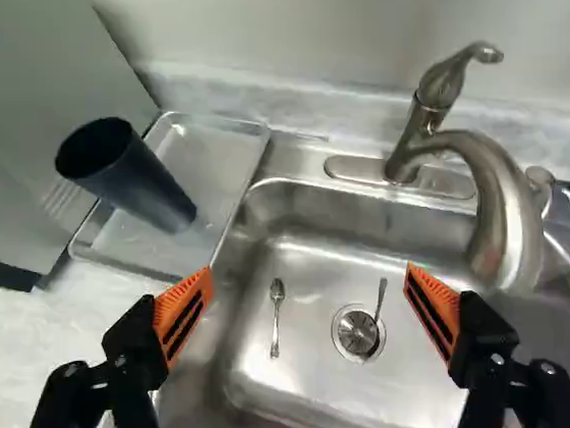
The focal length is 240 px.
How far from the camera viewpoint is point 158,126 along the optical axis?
20.13 inches

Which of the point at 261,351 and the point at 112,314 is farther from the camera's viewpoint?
the point at 261,351

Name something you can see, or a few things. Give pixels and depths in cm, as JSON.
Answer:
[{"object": "round drain", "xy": [359, 332], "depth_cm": 49.9}, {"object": "shallow tray", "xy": [211, 166], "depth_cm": 48.4}, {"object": "small spoon", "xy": [277, 317], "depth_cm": 53.1}, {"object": "faucet", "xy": [510, 217], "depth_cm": 16.3}]

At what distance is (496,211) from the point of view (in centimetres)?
16.9

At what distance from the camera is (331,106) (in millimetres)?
433

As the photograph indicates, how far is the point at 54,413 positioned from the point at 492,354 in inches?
6.85

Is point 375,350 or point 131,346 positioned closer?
point 131,346

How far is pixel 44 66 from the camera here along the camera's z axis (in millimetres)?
322

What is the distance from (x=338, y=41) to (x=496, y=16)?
0.201m

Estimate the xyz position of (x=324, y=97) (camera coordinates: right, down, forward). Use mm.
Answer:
(69, -203, 423)

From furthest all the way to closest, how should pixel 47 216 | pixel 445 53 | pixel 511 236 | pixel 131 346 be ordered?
pixel 47 216 → pixel 445 53 → pixel 511 236 → pixel 131 346

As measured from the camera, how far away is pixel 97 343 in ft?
1.181

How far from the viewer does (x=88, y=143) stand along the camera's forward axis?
12.33 inches

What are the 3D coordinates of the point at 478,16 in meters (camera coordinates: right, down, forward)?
(0.243, -0.248, 0.281)

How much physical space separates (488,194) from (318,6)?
330mm

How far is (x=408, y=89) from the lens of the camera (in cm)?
38.7

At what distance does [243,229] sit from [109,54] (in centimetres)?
35.0

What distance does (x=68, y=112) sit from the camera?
36.4 cm
